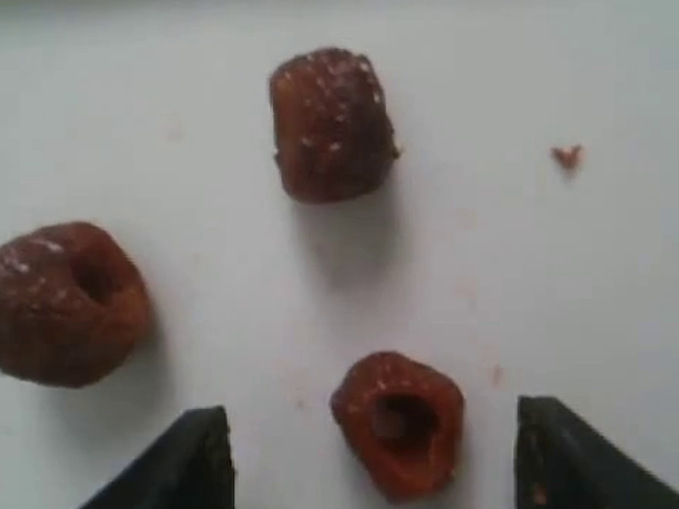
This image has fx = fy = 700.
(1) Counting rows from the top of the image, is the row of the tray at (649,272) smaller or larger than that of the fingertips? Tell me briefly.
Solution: The row number is smaller for the tray at (649,272).
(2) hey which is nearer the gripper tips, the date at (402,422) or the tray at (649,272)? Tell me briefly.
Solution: The date is nearer.
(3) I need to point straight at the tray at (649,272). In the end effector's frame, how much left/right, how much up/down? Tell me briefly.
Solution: Go 2.0 inches right and 1.0 inches up.
